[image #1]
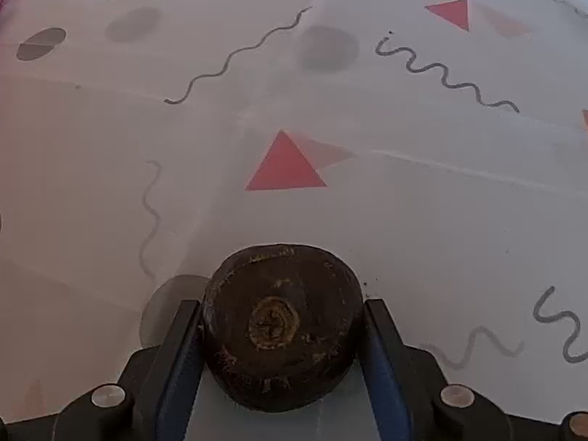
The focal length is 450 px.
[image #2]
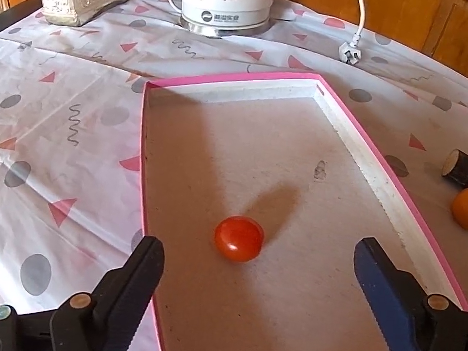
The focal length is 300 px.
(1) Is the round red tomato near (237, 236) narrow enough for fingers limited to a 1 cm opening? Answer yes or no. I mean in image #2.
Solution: No
